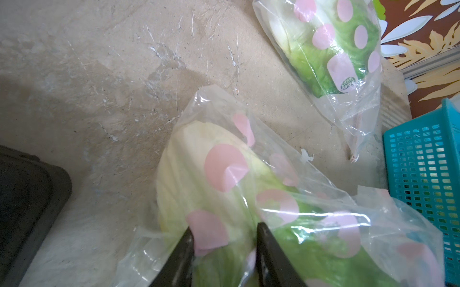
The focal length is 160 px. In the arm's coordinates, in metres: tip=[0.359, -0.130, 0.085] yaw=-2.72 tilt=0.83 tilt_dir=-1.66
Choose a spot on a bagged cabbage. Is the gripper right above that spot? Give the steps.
Bagged cabbage: at (324, 35)
Where the gripper would land: (229, 232)
Offset right in the picture: about 0.129 m
Offset up in the picture: about 0.189 m
Picture right, in the arm's axes = (cos(yaw), sin(yaw)) = (cos(-2.72), sin(-2.72)) = (-0.912, -0.409)
Picture up, in the arm's axes = (-sin(yaw), cos(yaw)) = (0.409, -0.912)
Move = offset right * picture right + offset up * picture up = 0.129 * (-0.912, -0.409) + 0.189 * (0.409, -0.912) = (-0.040, -0.225) m
Target = tip + move = (0.359, -0.130) + (-0.040, -0.225) = (0.319, -0.355) m
Distance to move = sqrt((-0.040)^2 + (-0.225)^2) = 0.229 m
Lined up (within 0.02 m)? 0.229 >= 0.02, so no
